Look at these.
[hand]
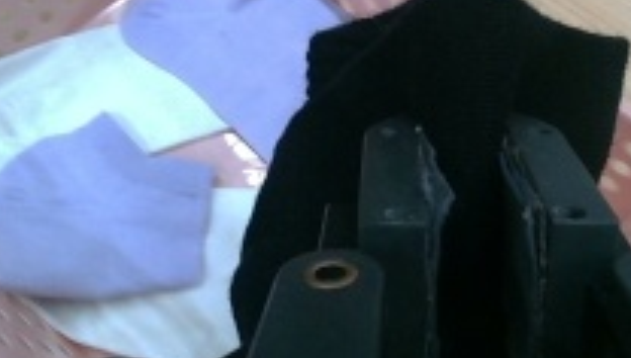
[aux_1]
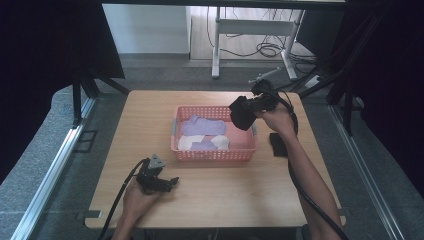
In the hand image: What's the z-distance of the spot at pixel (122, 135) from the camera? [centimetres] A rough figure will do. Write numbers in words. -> thirty-two centimetres
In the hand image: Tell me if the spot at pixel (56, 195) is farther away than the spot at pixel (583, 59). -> yes
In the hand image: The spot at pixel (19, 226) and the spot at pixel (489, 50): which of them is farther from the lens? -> the spot at pixel (19, 226)
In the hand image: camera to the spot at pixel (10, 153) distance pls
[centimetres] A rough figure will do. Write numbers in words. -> thirty-two centimetres
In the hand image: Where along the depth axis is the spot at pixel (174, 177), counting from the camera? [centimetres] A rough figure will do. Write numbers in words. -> thirty-one centimetres
